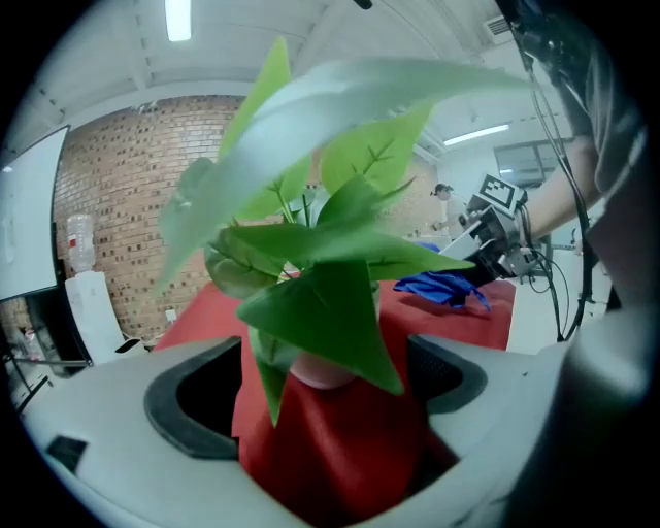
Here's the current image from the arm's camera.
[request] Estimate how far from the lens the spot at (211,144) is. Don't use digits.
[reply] One hundred twelve centimetres.
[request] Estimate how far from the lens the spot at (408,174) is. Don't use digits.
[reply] Two hundred eighty-two centimetres.
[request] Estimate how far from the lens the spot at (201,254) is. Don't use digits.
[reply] One hundred twenty centimetres.
